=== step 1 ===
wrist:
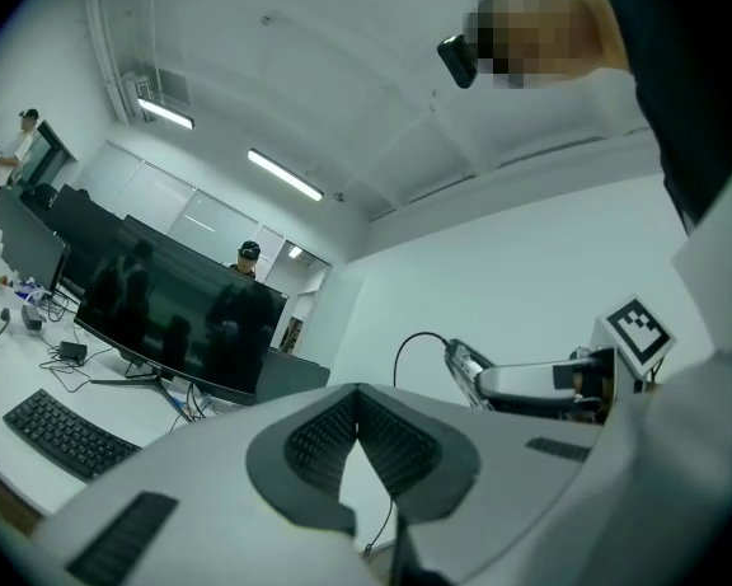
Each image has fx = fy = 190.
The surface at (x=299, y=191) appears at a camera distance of three hundred six centimetres.
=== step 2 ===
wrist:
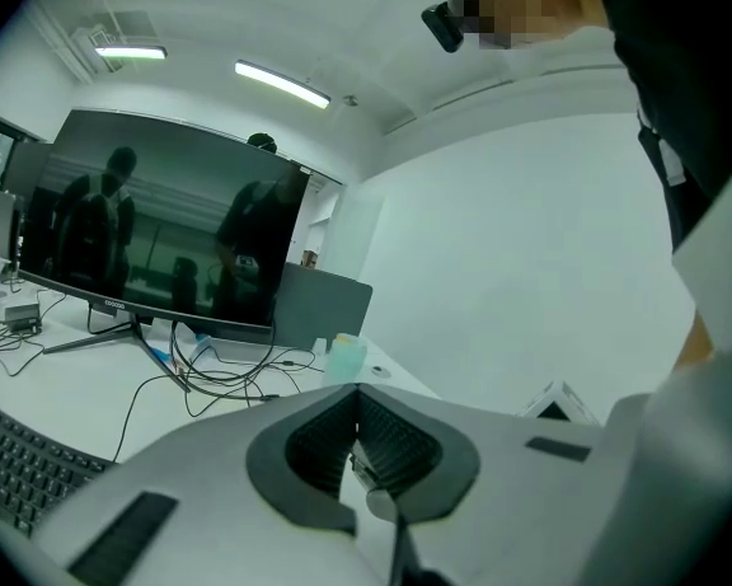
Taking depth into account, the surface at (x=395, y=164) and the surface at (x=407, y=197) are one hundred nine centimetres apart.
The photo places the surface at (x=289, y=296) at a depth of forty-nine centimetres.
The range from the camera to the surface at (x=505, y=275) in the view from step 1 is one hundred eighteen centimetres.
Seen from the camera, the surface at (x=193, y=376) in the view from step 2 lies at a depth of twenty-seven centimetres.
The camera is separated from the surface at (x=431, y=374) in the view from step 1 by one hundred thirty-one centimetres.
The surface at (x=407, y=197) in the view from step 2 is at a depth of one hundred eighty-seven centimetres.
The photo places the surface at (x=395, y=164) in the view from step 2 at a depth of two hundred fifty centimetres.
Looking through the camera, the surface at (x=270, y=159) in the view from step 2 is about thirty-one centimetres away.
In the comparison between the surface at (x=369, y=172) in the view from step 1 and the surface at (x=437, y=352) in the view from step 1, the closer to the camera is the surface at (x=437, y=352) in the view from step 1.
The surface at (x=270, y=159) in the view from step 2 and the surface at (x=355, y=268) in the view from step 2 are two hundred ten centimetres apart.
